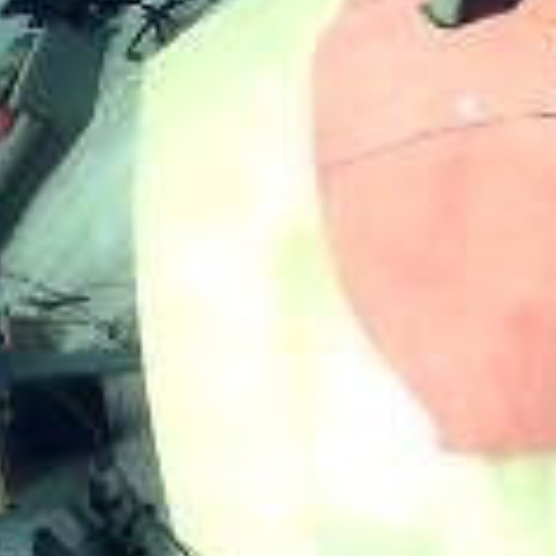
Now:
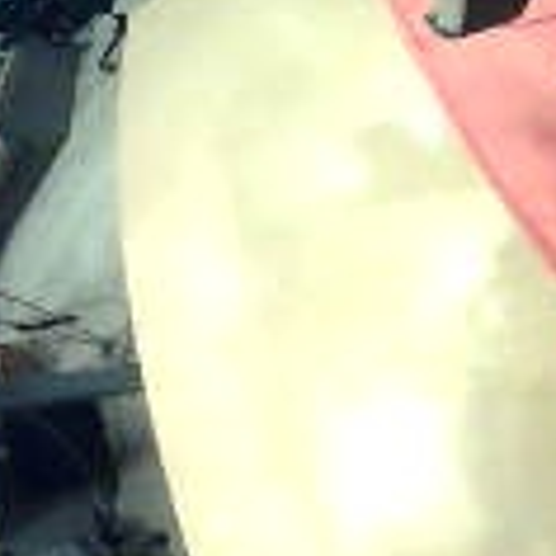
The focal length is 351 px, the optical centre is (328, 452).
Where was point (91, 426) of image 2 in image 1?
[95, 401]
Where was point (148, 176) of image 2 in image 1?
[154, 234]
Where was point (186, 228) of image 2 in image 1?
[177, 281]
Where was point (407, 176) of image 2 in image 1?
[297, 273]
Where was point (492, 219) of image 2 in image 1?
[337, 304]
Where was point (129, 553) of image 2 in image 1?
[118, 520]
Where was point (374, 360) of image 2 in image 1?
[273, 381]
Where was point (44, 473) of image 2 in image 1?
[45, 439]
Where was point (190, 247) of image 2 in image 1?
[179, 295]
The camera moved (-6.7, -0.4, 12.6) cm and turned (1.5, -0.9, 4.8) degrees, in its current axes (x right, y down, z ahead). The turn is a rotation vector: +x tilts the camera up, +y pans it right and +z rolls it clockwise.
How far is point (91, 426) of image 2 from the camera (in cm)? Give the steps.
Match in image 1: (95, 401)
Lens distortion: too large to triangulate
Depth ≈ 153.7 cm
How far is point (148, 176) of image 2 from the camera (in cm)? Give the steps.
Match in image 1: (154, 234)
Lens distortion: too large to triangulate
Depth ≈ 20.3 cm
